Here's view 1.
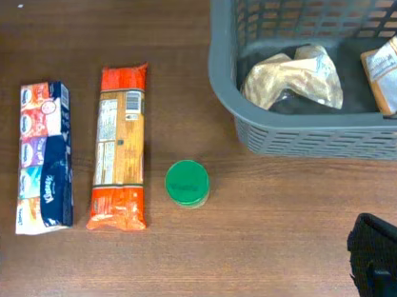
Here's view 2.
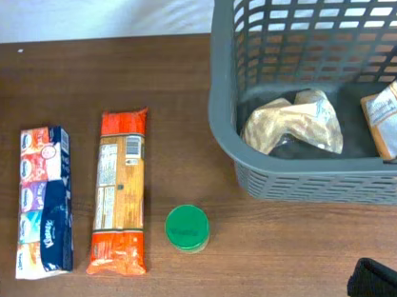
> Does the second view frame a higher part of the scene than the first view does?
Yes.
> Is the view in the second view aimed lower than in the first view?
No.
